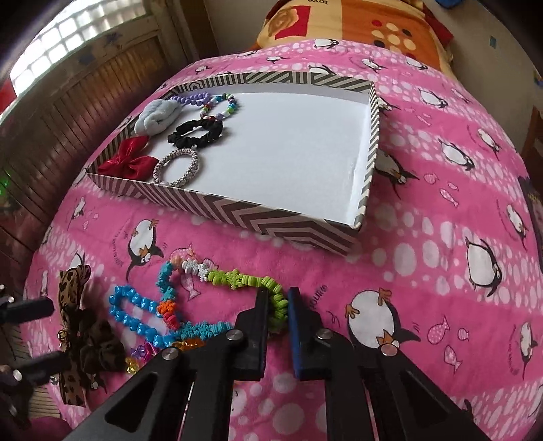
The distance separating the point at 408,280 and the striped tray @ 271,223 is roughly 3.8 inches.
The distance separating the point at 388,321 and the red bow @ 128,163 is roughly 11.7 inches.
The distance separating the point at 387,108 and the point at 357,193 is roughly 7.2 inches.
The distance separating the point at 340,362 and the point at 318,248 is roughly 3.2 inches.
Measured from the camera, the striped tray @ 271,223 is 4.8 inches away.
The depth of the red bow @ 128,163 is 7.7 inches.
